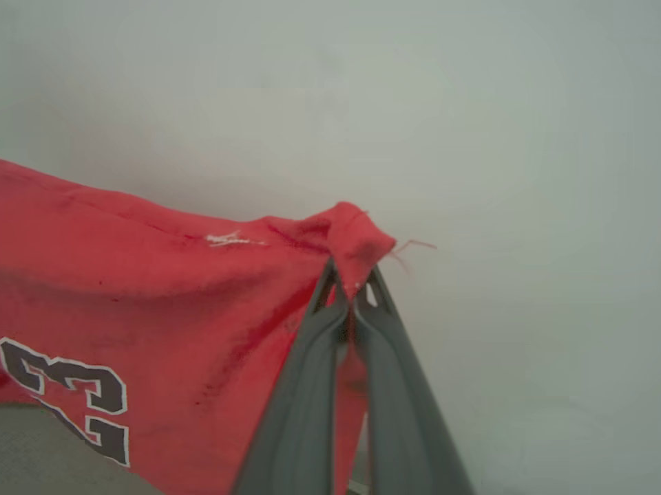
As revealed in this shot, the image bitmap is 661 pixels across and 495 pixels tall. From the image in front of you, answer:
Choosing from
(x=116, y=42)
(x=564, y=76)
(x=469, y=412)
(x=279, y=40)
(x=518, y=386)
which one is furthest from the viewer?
(x=469, y=412)

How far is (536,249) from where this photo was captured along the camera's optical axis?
0.683ft

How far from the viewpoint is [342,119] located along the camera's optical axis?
21.2 centimetres

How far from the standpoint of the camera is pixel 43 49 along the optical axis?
0.890 feet

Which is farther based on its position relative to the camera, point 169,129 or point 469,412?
point 469,412

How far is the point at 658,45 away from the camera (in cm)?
13.9

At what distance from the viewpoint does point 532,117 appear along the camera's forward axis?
17.3 centimetres

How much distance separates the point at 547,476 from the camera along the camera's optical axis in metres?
0.314

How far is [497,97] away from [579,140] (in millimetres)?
50

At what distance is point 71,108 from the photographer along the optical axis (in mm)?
293

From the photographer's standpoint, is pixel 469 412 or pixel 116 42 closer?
pixel 116 42

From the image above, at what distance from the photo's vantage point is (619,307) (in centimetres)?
20.6

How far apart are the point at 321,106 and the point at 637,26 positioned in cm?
16.5

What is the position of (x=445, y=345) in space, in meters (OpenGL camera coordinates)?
(0.096, -0.082, -0.276)

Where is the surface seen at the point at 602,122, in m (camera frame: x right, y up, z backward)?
(0.141, 0.065, -0.162)

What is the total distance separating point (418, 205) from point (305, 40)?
0.123 metres

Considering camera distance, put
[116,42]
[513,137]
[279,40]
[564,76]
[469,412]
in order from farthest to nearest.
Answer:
[469,412] → [116,42] → [279,40] → [513,137] → [564,76]

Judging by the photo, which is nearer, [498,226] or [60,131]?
[498,226]

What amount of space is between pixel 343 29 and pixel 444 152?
0.091 m

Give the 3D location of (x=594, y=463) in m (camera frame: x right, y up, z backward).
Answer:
(0.240, -0.198, -0.283)

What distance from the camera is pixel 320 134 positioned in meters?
0.223

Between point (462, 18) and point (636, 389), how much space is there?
0.932 ft

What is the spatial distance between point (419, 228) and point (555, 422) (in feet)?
0.711
